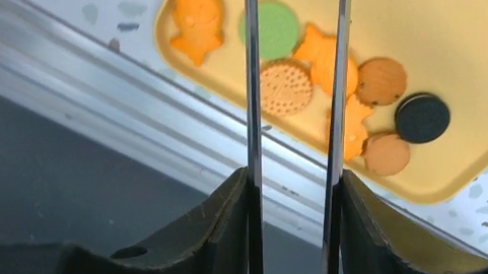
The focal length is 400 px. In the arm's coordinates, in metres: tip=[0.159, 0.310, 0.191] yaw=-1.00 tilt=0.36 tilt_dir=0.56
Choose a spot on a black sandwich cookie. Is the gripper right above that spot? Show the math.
Black sandwich cookie: pixel (423, 117)
Going straight down, the gripper lands at: (296, 41)
Offset right in the image ~ 0.106 m
Offset up in the image ~ -0.064 m
Image right, in the arm's axes = (cos(yaw), sin(yaw)) = (cos(-1.00), sin(-1.00)) = (0.540, -0.841)
Image up, in the arm's axes = (-sin(yaw), cos(yaw)) = (0.841, 0.540)
Move = offset right * image right + offset up * image up = 0.106 * (0.540, -0.841) + (-0.064) * (0.841, 0.540) = (0.003, -0.124) m
Goal = tip + move = (0.159, 0.310) + (0.003, -0.124) = (0.162, 0.186) m
Distance to move = sqrt(0.003**2 + (-0.124)**2) = 0.124 m
Lined up (within 0.02 m)? 0.124 >= 0.02, so no
